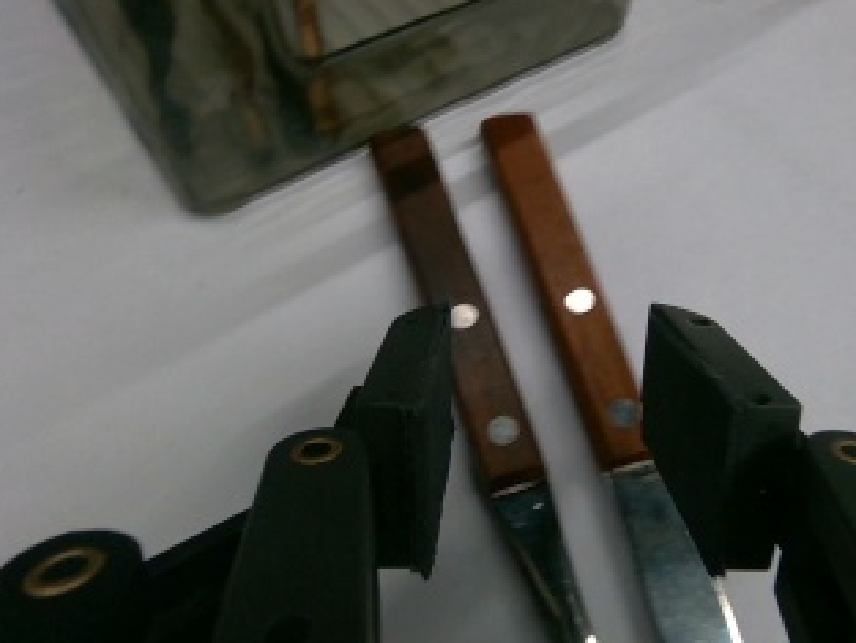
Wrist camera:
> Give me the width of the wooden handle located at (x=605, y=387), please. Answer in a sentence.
A gripper closing on the wooden handle located at (x=605, y=387) needs an opening of about 13 millimetres.
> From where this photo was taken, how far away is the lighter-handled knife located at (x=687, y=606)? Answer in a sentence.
The lighter-handled knife located at (x=687, y=606) appears at a camera distance of 114 millimetres.
